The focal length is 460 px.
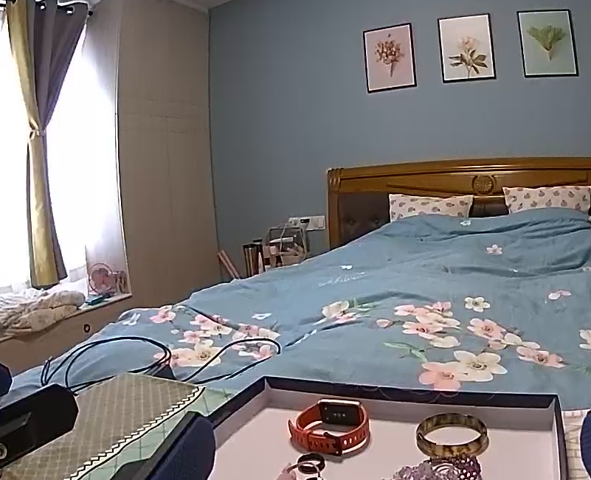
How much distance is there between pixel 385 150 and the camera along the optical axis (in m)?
2.56

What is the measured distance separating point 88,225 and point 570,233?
271.6 cm

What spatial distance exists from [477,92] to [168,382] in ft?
7.44

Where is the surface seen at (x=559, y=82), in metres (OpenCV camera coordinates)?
(1.339, -0.882, 2.005)

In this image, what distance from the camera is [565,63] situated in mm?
1971

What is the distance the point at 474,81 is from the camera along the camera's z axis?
2.25m

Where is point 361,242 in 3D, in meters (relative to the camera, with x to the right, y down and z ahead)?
(0.304, 0.010, 2.093)

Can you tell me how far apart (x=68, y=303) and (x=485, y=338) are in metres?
2.18

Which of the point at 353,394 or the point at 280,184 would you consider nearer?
the point at 353,394

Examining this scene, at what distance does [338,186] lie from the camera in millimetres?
2657

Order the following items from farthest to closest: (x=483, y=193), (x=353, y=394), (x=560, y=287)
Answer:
(x=483, y=193) → (x=560, y=287) → (x=353, y=394)

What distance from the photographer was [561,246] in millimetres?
1586

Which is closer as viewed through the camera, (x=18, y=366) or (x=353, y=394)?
(x=353, y=394)

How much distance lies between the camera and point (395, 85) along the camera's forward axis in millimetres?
2478

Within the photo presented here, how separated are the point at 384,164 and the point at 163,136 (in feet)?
4.67

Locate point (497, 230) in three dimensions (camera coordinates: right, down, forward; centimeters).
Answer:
(90.1, -5.5, 189.5)

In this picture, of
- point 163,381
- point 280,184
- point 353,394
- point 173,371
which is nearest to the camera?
point 353,394

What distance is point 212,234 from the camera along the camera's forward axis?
322.9cm

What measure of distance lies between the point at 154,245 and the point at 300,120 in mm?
1193

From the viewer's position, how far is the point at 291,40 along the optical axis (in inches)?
110.52

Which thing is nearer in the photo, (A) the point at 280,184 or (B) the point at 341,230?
(B) the point at 341,230

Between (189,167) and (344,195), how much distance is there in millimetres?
1127

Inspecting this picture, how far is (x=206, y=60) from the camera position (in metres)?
3.14
